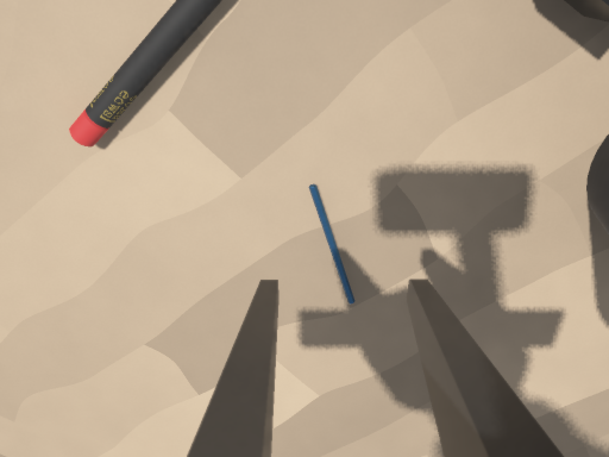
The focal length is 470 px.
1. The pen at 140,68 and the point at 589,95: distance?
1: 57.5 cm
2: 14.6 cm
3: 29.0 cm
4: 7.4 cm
2
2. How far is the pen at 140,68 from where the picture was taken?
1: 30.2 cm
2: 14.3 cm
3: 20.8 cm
2
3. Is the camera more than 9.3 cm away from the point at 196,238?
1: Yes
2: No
1
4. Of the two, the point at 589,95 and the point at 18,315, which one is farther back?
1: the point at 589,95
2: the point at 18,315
2
